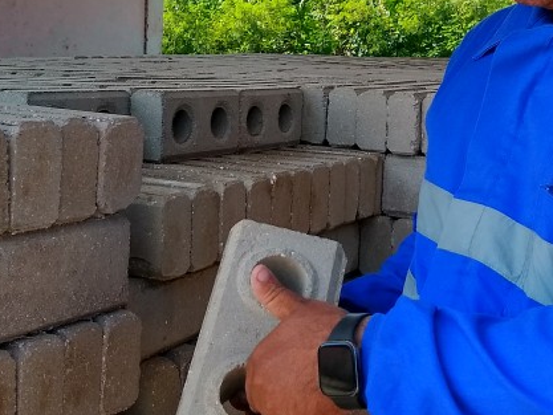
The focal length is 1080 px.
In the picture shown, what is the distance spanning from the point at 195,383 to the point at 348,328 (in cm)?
42

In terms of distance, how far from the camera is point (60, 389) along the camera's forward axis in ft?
8.76

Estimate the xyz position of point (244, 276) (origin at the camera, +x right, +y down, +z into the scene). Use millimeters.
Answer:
(-53, 114, 1847)

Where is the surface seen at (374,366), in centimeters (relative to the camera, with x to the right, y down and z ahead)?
(13, 21, 146)

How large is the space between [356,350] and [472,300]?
0.29 m

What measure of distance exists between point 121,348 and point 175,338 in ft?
1.56

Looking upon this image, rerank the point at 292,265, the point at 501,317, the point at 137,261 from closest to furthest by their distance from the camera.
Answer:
the point at 501,317 < the point at 292,265 < the point at 137,261

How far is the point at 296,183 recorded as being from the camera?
12.3ft

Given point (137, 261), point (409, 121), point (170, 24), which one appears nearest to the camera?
point (137, 261)

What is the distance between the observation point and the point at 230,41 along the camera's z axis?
21429 millimetres

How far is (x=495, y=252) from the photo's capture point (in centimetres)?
168

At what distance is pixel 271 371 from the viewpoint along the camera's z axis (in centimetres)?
159

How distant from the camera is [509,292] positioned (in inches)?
65.2

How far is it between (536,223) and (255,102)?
284 cm

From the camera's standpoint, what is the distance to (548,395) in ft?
4.38

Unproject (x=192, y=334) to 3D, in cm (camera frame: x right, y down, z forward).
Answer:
(-25, 39, 340)

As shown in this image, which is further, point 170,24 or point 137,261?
point 170,24

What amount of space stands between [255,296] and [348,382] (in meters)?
0.37

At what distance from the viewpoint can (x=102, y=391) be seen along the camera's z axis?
2808 mm

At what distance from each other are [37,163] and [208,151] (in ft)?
5.40

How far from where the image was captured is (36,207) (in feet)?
8.35

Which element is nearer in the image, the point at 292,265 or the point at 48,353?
the point at 292,265

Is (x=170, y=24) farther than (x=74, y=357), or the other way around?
(x=170, y=24)
